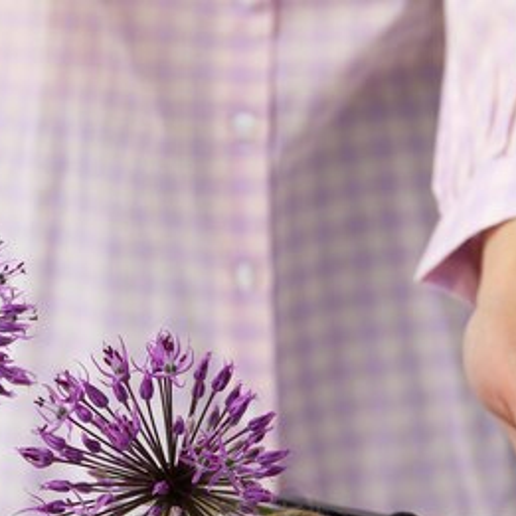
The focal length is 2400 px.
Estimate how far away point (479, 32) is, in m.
0.917
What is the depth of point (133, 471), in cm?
63.9
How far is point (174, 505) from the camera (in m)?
0.640
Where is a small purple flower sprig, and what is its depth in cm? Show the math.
Location: (155, 455)
Edge pixels: (42, 424), (271, 495)
Size in pixels = sqrt((271 - 42)^2 + (495 - 424)^2) = 240 px
True size ≈ 6.4 cm
Distance from the camera = focal length * true size / size in pixels = 2400 * 6.4 / 240 = 64.0 cm
